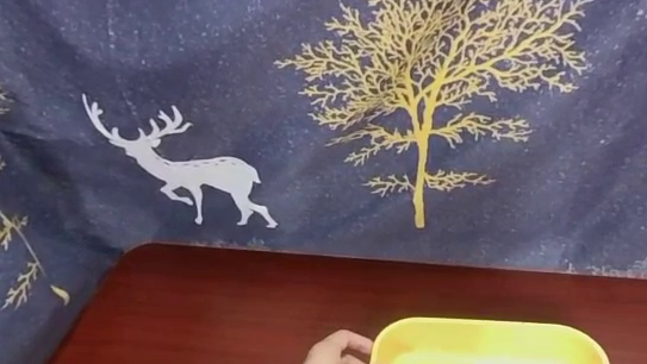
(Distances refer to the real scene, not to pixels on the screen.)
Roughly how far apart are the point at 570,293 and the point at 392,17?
47.6 cm

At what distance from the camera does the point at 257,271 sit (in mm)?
817

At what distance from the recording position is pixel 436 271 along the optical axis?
787 mm

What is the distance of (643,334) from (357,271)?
37.4 cm

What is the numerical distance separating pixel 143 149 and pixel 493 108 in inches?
15.29

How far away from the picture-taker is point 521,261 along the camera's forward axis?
737mm

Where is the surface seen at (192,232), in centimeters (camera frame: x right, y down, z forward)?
(-18.9, 8.2, 82.1)

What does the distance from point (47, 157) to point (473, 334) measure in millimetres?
552

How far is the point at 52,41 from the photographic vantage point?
58.4 centimetres

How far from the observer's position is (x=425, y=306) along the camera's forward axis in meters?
0.723

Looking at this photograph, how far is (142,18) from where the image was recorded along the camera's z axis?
0.541 meters

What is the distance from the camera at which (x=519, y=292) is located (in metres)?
0.727

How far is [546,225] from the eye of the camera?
0.675 meters

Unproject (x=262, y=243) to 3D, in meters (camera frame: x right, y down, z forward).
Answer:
(-0.086, 0.098, 0.798)

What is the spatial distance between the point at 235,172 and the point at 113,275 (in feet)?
0.949

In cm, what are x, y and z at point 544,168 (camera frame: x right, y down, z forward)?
(24.3, -1.6, 60.1)

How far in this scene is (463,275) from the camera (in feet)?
2.538
